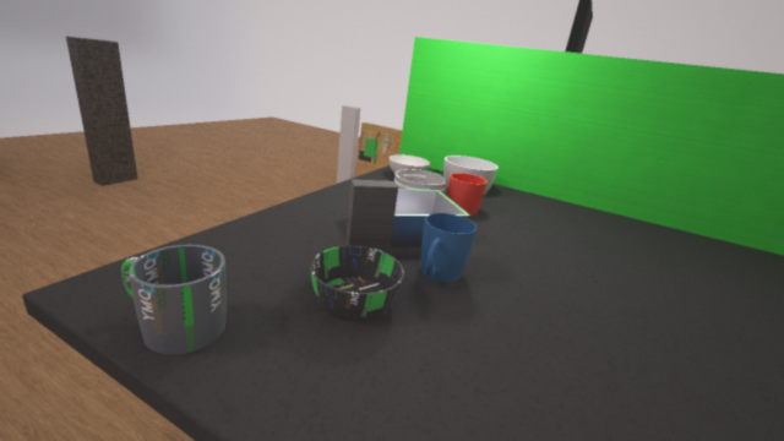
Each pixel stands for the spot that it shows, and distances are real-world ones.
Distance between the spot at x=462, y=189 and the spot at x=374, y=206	12.8 inches
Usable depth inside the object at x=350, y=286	1.7 inches
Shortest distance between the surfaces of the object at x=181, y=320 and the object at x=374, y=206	7.6 inches
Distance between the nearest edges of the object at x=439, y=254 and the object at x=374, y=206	1.8 inches
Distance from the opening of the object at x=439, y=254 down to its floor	3.2 inches
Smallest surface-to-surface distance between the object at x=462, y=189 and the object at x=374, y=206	11.0 inches
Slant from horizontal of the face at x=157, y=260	90 degrees
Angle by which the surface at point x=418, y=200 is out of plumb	0 degrees
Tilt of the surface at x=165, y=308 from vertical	1 degree
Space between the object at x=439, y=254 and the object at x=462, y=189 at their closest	9.1 inches
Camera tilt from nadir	67 degrees
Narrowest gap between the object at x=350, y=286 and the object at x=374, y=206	1.2 inches
